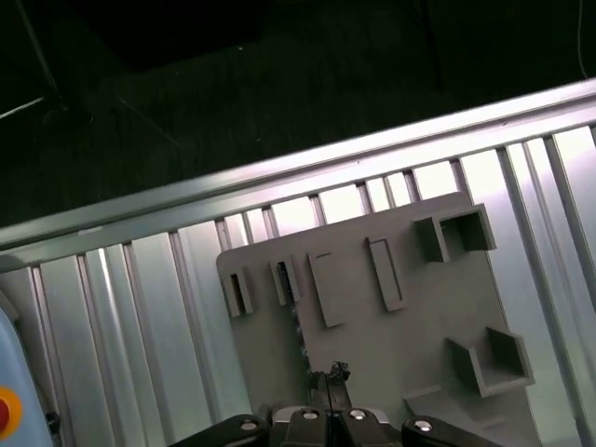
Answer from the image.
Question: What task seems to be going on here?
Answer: The gripper is positioned over the grey board, perhaps to place something in it or take something from it.

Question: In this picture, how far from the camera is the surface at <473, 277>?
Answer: Close to 28.8 centimetres.

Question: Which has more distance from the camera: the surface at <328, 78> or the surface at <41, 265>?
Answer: Farther: the surface at <328, 78>

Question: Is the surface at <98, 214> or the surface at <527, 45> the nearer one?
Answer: I'd say the surface at <98, 214>.

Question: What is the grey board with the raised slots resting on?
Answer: The grooved metal surface

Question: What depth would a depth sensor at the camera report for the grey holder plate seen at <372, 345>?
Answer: Looks like 28.6 centimetres.

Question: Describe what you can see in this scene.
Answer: A grey board with several raised slots and open holders lies on a silvery metal surface with long parallel grooves. The dark jaws of a gripper reach in from the bottom edge, and part of a light blue object with a red and yellow button shows at the left. The area beyond the metal surface is very dark.

